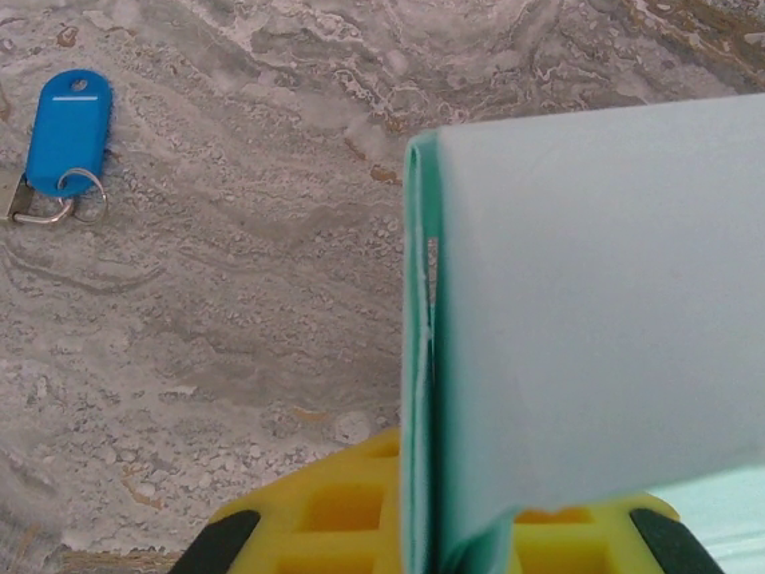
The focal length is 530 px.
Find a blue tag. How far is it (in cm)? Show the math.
Location: (75, 101)
Edges: (34, 126), (106, 140)
Apparent size = sqrt((106 - 34)^2 + (140 - 126)^2) = 73 px
Actual size: about 2.3 cm
Depth = focal length * actual size / apparent size = 530 * 2.3 / 73 = 16.7 cm
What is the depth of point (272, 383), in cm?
16.0
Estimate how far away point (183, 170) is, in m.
0.176
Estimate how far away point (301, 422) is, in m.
0.158
